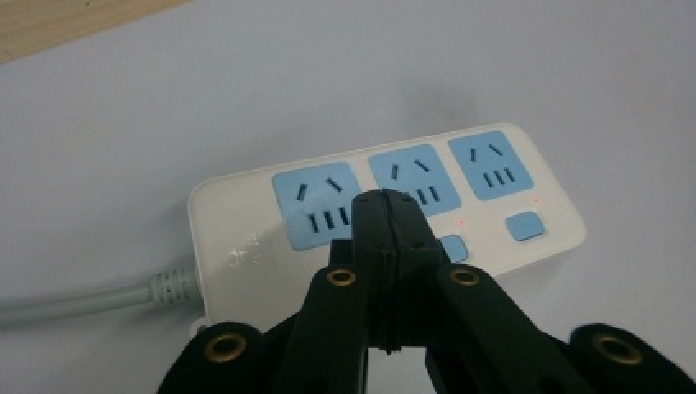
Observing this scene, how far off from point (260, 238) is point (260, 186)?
22 mm

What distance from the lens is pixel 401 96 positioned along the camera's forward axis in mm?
222

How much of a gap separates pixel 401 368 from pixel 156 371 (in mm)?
96

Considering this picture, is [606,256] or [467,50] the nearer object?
[606,256]

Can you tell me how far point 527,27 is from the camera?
28.1 cm

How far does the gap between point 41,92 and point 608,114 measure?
1.137 feet

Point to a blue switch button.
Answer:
[453,247]

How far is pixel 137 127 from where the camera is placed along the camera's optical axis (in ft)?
0.585

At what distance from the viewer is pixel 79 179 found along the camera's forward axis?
161 mm

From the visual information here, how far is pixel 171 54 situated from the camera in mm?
203

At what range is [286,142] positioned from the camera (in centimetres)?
19.1

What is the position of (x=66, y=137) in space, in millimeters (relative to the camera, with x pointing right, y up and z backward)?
(-135, 29, -169)

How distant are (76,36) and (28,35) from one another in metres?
0.025

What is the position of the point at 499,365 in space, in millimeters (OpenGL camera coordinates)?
(21, -24, -50)

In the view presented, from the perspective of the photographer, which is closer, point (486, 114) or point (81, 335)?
point (81, 335)

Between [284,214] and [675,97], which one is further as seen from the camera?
[675,97]

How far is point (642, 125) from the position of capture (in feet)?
0.827

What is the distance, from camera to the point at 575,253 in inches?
7.58
